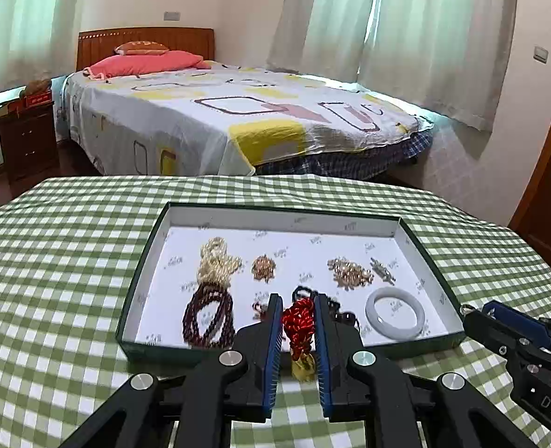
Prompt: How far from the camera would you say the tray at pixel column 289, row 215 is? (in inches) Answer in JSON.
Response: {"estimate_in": 15.0}

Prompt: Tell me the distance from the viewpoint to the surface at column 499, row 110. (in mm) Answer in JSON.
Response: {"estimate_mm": 1172}

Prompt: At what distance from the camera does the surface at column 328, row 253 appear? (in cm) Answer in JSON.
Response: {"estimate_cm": 36.2}

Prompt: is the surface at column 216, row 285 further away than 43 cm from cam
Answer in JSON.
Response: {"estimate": false}

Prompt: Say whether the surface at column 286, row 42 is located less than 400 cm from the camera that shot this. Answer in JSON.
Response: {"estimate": true}

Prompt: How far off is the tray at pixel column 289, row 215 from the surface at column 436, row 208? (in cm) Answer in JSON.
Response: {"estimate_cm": 39.5}

